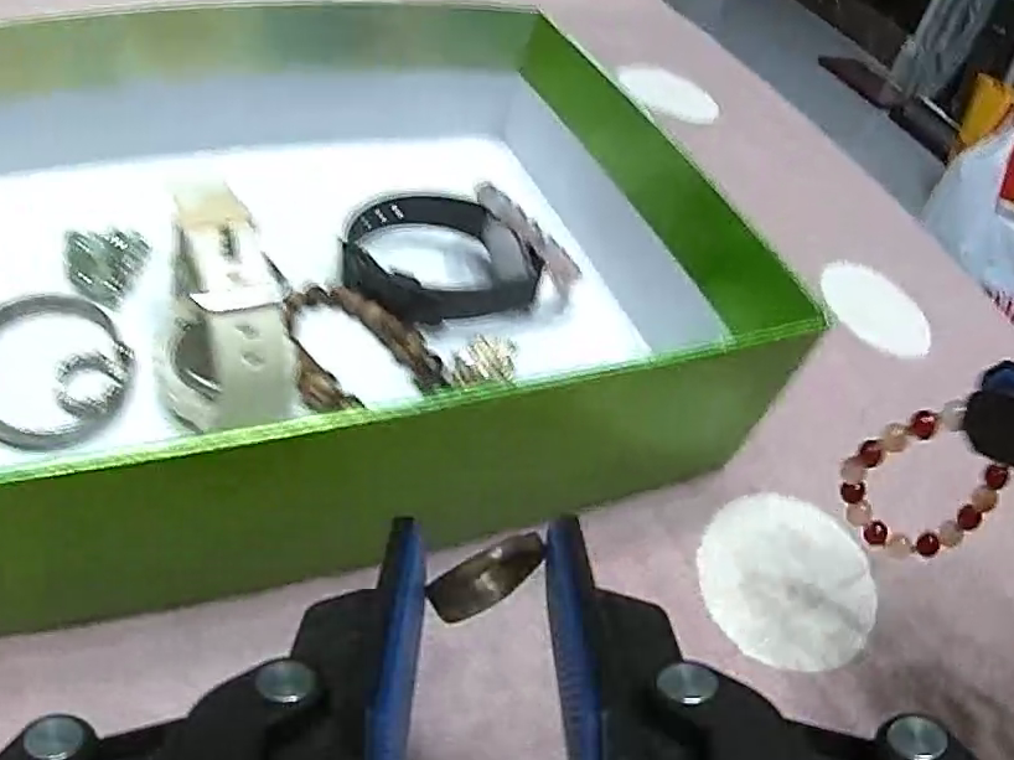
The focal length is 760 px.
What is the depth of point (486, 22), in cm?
31.7
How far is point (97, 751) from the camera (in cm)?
6.7
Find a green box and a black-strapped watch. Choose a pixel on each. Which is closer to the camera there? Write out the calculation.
Green box: pixel (71, 539), depth ≈ 13.8 cm
Black-strapped watch: pixel (518, 270), depth ≈ 27.6 cm
Comparison: 13.8 < 27.6
Closer to the camera: green box
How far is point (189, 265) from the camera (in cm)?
19.5
